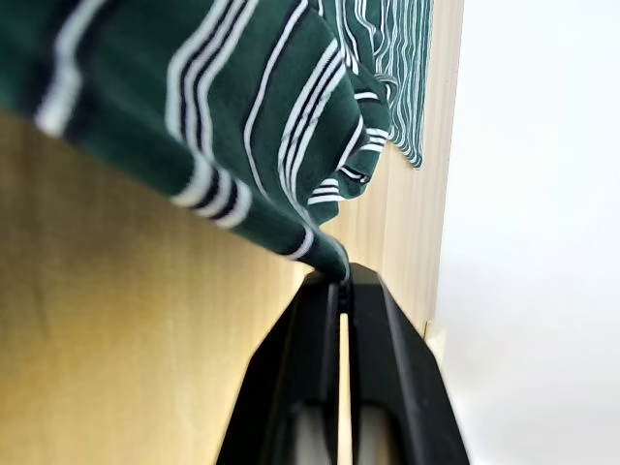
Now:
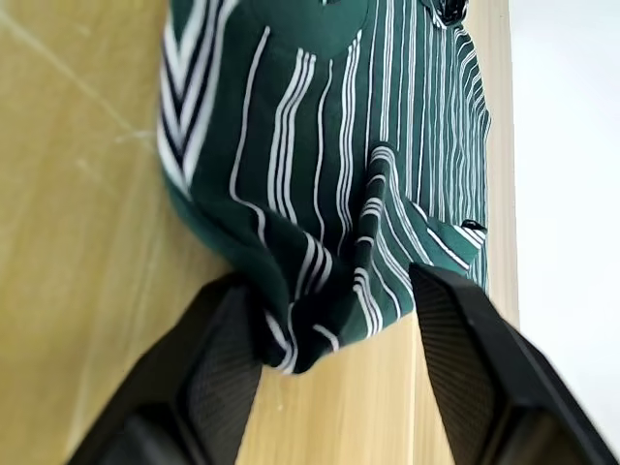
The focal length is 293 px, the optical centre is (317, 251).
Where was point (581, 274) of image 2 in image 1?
[525, 137]
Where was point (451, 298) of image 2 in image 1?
on the gripper
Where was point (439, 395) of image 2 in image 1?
on the gripper
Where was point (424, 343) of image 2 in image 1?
on the gripper
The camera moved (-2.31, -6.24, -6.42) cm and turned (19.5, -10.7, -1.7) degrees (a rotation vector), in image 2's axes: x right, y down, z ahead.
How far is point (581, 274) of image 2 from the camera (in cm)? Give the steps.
Match in image 1: (525, 137)
Lens distortion: small
With the camera's turn undone = (525, 137) rotated by (-19.5, 10.7, 1.7) degrees = (603, 240)
Disparity in y = 240 - 274 = -34 px
Pixels from centre = 240 - 251 = -11 px
Depth = (focal length · move down - pixels from centre · move ahead) / disparity = (293 · (-6.24) - (-11) · (-6.42)) / (-34) = (-1828.32 - 70.62) / (-34) = -1898.94 / (-34) = 55.9 cm
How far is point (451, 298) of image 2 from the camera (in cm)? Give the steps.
Match in image 1: it moves with the camera, so can't triangulate
Depth ≈ 7.0 cm
